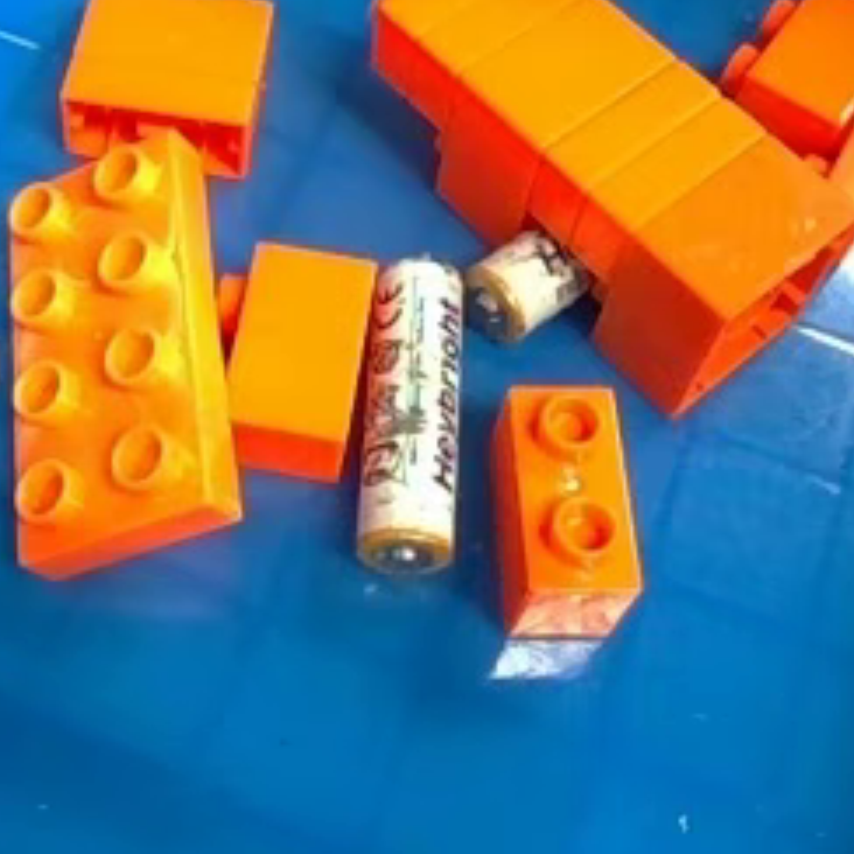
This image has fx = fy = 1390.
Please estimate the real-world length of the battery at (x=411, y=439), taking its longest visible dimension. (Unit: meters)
0.044 m
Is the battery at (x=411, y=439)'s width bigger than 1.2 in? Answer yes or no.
no
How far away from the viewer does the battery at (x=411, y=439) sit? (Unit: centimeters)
18.2 cm
